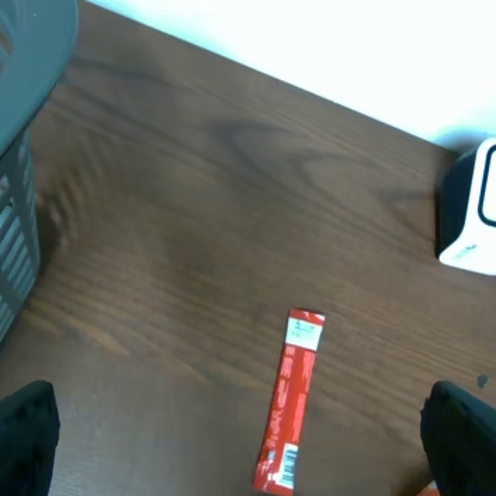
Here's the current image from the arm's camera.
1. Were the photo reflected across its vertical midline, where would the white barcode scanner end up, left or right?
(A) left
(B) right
(A)
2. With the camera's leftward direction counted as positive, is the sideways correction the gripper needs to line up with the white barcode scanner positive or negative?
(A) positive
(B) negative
(B)
